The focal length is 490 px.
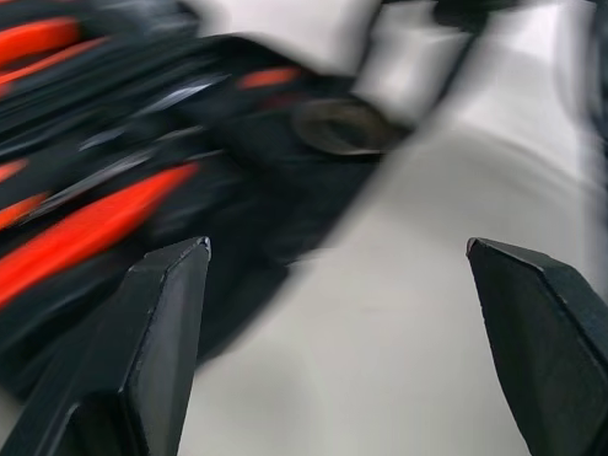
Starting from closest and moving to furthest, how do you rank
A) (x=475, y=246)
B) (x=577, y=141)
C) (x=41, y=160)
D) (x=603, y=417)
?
(x=603, y=417) < (x=475, y=246) < (x=41, y=160) < (x=577, y=141)

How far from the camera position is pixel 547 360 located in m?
0.072

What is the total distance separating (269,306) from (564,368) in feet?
0.459

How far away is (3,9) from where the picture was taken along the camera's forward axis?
10.29 inches

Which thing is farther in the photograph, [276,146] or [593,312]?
[276,146]

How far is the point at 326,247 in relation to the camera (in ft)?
0.740

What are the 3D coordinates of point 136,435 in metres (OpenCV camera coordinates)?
(-0.021, 0.027, 0.061)

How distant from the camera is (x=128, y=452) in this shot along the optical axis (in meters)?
0.062

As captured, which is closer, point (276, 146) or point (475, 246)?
point (475, 246)

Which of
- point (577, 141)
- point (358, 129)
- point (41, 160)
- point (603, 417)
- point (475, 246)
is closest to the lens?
point (603, 417)

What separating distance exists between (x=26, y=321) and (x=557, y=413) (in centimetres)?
16.2

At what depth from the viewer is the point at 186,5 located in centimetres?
32.6

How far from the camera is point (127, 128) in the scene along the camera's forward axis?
0.233m

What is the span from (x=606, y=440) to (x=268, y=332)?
0.458ft

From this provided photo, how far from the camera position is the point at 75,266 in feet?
0.588

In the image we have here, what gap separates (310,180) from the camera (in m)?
0.241

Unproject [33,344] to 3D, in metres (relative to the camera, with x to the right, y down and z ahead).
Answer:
(-0.090, 0.039, 0.159)

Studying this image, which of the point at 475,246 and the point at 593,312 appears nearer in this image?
the point at 593,312

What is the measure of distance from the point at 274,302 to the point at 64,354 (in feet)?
0.454

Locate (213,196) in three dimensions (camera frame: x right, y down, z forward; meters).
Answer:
(-0.041, -0.014, 0.218)

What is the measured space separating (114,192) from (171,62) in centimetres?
10.9

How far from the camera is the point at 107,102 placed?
0.240 m

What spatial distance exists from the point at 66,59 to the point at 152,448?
0.241 m
